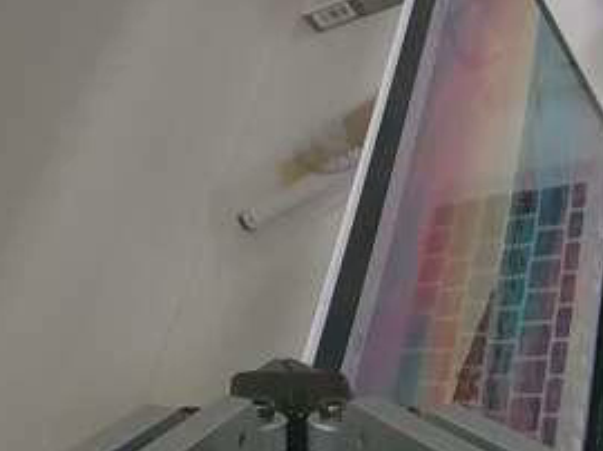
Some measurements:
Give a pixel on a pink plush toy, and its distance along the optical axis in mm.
No pink plush toy in view, so I can't say.
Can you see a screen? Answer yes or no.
yes
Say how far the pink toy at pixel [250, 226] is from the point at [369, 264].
I can't find the pink toy in this picture.
